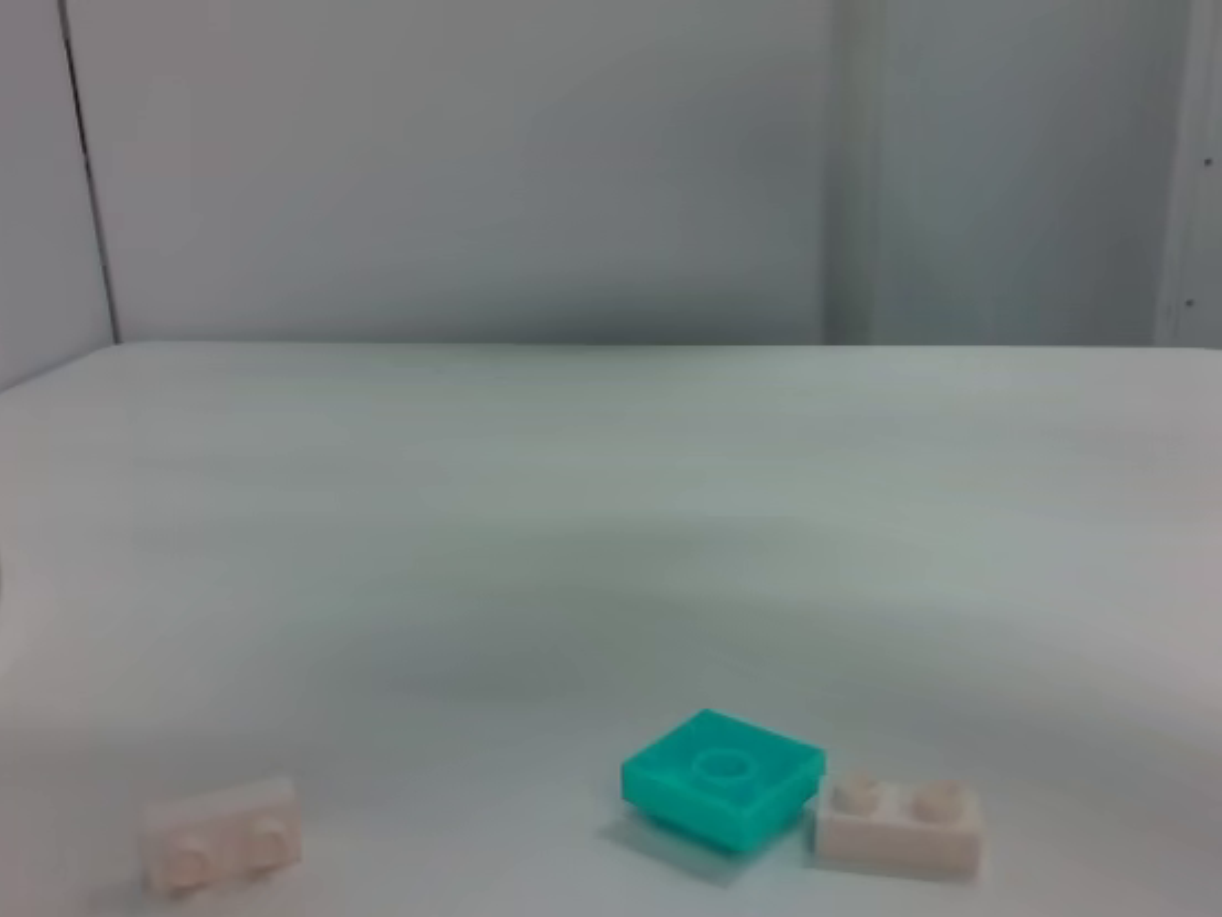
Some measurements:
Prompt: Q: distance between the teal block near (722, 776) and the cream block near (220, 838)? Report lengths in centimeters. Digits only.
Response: 10.5

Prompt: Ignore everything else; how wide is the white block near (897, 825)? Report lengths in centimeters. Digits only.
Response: 1.9

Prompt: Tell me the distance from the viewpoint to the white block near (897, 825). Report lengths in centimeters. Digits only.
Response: 26.7

